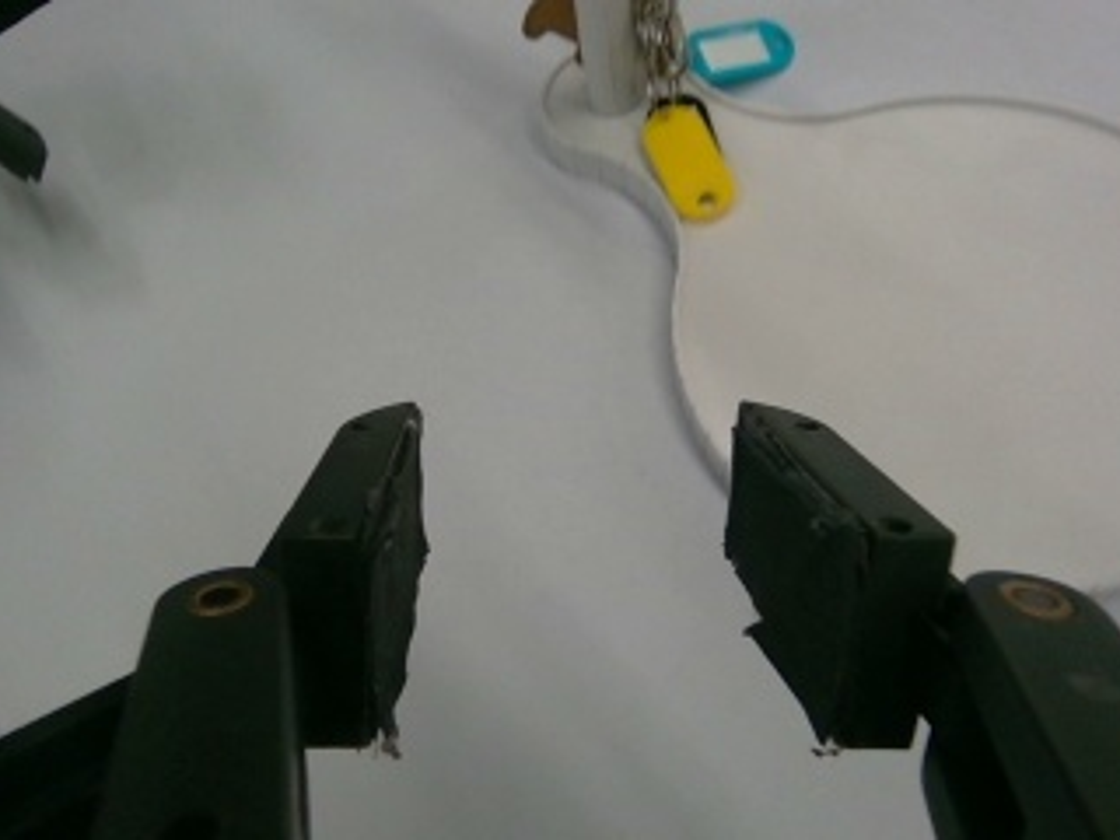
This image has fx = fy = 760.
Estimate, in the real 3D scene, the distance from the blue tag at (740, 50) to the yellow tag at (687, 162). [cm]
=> 6.5
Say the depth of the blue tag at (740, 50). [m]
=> 0.292
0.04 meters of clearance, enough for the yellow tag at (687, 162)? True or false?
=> True
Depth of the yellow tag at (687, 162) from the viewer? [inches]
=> 10.5
